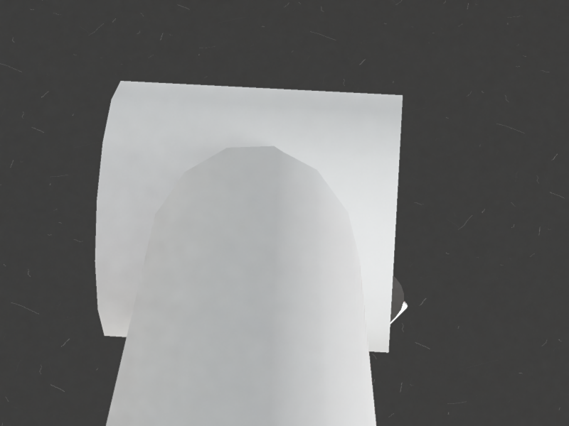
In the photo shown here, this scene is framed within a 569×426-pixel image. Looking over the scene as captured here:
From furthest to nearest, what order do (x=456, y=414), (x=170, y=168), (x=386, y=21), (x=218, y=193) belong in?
1. (x=386, y=21)
2. (x=456, y=414)
3. (x=170, y=168)
4. (x=218, y=193)

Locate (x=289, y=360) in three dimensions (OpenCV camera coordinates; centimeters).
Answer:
(0.1, 3.9, 49.8)

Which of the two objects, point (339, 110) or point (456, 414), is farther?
point (456, 414)

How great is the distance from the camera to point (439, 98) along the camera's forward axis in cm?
277.5

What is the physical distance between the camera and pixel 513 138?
2717mm

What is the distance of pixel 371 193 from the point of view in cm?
67.8

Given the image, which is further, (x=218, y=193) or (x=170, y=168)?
(x=170, y=168)

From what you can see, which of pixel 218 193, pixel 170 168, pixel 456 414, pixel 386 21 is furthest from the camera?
pixel 386 21

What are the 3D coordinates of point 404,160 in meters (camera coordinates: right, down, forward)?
(0.171, -0.075, 2.688)

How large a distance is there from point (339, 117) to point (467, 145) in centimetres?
202.9

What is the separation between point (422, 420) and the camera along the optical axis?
237.6cm

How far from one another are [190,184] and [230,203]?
45 mm

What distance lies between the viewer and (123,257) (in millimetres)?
684

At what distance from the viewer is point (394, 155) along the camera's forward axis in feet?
2.237

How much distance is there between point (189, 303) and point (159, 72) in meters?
2.296

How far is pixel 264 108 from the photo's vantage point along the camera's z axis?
698 mm

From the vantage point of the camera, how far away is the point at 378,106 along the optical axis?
0.704 metres

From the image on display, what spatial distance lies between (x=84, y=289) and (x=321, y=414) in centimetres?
207.4

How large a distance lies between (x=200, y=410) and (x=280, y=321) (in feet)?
0.218

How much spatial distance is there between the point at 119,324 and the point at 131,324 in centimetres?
13.7

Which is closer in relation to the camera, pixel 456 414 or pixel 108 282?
pixel 108 282

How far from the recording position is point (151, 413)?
0.473 metres

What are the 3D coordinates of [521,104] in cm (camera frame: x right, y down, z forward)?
(34.9, -16.1, 276.6)
